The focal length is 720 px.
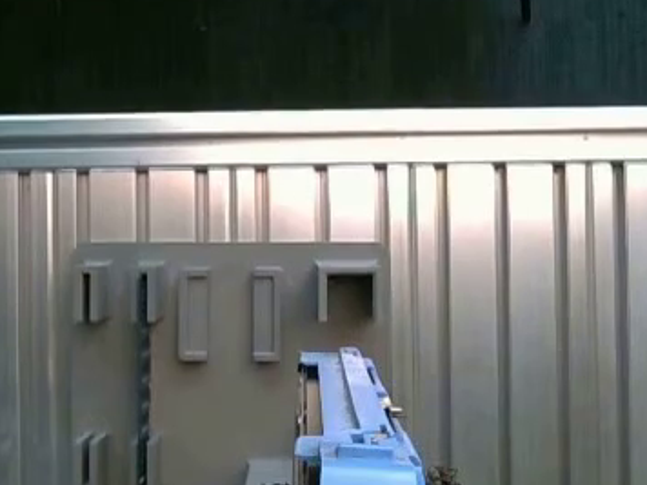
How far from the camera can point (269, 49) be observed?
1256 mm

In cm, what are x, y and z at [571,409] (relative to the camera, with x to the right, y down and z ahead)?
(16.4, 11.0, 48.3)

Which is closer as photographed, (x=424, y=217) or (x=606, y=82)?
(x=424, y=217)

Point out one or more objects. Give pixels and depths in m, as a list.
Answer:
- disk (355, 467): 0.133 m

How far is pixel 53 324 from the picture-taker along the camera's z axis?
473 mm

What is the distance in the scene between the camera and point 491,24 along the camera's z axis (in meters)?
1.26

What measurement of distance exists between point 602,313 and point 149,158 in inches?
12.46

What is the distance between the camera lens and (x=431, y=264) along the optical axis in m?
0.48

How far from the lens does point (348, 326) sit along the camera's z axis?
47.1cm

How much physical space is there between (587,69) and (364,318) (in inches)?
38.13

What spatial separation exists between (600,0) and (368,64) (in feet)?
1.40

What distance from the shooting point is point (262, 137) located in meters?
0.47

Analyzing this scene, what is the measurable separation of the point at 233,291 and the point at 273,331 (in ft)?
0.12

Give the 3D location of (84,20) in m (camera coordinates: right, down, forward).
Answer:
(-0.428, -0.396, 1.259)

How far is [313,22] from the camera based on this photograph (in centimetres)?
125.5

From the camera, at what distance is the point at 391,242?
18.83 inches

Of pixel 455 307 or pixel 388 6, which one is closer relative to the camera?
pixel 455 307
